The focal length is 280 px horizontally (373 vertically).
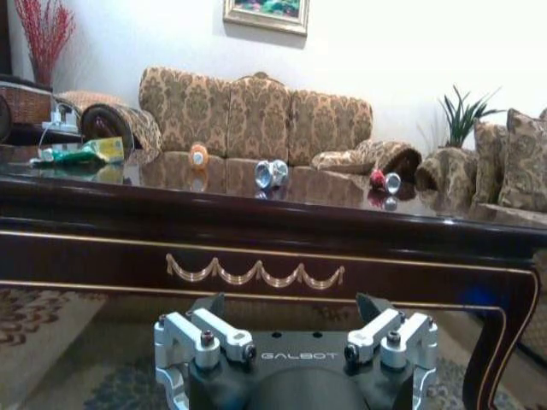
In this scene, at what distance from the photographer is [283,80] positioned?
2.674 m

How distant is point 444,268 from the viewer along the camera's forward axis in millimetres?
751

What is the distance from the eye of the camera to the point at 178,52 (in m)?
2.526

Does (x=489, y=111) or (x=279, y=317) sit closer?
(x=279, y=317)

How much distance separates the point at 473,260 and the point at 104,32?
9.663ft

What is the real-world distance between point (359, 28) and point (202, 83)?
155.6 cm

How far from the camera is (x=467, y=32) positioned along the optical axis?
108.69 inches

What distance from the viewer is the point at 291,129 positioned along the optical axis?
7.952ft

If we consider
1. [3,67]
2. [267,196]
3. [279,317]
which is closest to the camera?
[267,196]

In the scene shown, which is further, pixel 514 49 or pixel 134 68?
pixel 514 49

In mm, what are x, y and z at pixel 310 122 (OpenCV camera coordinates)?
(296, -567, 2412)

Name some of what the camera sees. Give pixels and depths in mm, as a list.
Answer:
- wrapper (81, 155): 766 mm

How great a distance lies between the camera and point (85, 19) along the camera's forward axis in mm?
2391

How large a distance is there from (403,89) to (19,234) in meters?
3.028

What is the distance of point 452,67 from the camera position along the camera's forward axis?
2.806 m

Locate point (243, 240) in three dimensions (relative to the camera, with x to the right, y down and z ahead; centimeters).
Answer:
(-8.2, 5.7, 68.2)

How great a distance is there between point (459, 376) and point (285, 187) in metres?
0.893

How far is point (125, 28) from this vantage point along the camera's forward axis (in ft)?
8.009
